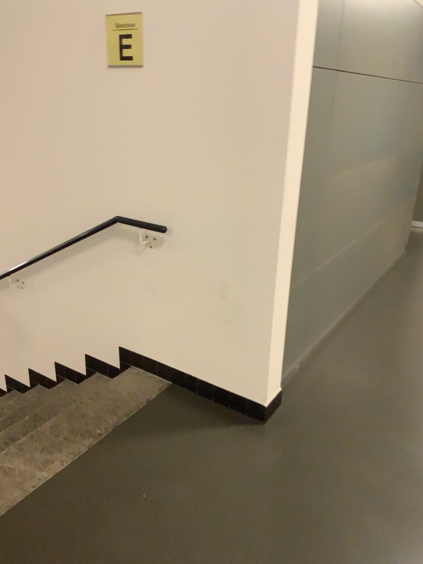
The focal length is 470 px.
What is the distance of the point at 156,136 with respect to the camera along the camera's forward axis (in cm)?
214

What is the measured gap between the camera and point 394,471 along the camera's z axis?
79.1 inches

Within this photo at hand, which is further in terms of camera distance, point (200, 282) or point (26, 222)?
point (26, 222)

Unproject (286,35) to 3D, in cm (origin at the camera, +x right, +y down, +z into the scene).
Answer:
(28, -89, 173)

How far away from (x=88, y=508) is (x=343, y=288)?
2089mm

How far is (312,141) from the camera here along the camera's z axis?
7.36 feet

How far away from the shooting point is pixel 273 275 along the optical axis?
2018 millimetres

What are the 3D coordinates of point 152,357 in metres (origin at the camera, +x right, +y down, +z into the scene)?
(-0.33, 0.45, 2.60)

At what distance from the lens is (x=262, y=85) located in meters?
1.81

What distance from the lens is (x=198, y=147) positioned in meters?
2.04

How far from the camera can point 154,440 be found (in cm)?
214

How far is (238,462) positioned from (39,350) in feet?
5.89

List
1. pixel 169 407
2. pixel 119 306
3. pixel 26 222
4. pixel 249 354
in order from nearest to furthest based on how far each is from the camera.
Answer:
1. pixel 249 354
2. pixel 169 407
3. pixel 119 306
4. pixel 26 222

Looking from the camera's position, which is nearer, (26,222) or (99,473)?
(99,473)

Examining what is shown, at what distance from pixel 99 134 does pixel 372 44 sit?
5.53 feet

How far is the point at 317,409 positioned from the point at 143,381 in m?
0.93

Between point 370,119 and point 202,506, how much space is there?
7.72 feet

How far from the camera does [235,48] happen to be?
5.97 feet

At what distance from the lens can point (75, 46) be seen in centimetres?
226

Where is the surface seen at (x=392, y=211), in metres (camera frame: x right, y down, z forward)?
(1.52, -0.54, 3.94)

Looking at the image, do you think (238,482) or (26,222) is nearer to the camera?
(238,482)

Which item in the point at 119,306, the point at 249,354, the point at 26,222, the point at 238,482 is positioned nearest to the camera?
the point at 238,482

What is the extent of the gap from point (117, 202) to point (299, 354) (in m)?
1.34
